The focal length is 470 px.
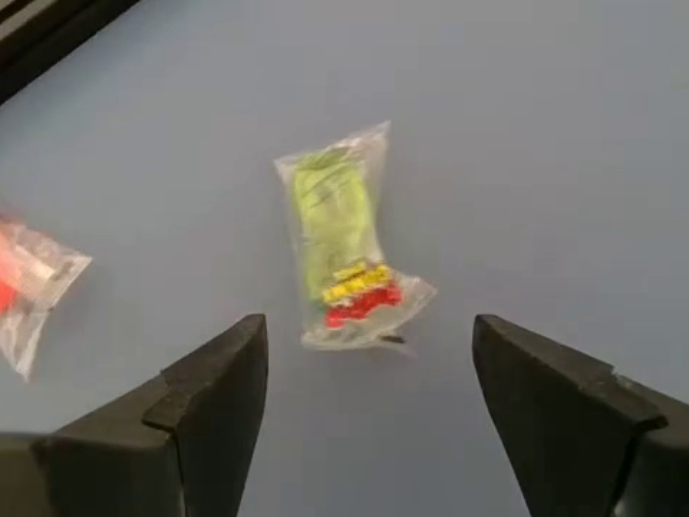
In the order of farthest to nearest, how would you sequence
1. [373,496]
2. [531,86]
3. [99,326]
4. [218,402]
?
[531,86], [99,326], [373,496], [218,402]

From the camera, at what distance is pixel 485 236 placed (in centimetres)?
14.4

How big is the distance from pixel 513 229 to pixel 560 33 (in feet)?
0.274

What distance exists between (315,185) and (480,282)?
58 millimetres

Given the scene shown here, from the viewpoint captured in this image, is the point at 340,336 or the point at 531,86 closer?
the point at 340,336

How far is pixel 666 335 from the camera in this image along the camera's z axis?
129mm

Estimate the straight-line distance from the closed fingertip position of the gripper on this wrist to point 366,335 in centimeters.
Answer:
2.2

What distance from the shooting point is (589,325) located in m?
0.132

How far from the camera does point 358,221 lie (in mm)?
140

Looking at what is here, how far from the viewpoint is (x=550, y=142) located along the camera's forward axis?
0.155 metres

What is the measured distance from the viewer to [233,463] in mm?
80

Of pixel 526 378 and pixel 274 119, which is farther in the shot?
pixel 274 119

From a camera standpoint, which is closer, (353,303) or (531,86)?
(353,303)

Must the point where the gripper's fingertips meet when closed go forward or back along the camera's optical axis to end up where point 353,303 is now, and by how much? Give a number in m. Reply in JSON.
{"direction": "forward", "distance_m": 0.019}

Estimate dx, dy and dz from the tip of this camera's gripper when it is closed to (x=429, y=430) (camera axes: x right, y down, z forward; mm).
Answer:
(16, 25, 14)

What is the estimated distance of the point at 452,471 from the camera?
120mm

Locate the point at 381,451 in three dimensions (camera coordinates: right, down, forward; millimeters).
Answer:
(10, 51, 122)

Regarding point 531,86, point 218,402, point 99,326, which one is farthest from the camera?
point 531,86

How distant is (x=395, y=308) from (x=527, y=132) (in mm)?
78

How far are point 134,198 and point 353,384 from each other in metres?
0.098

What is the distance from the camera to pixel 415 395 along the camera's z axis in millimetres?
127

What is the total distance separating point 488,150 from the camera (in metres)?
0.156

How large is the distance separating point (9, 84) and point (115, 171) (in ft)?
0.207

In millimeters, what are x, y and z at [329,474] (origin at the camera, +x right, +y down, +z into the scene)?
(-4, 57, 121)

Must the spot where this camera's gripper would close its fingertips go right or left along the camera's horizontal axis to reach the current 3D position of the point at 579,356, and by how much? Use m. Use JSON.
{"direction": "right", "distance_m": 0.035}

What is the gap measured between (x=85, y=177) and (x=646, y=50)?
20.4 cm

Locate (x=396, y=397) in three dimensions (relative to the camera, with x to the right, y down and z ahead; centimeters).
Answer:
(1.4, 3.8, 12.8)
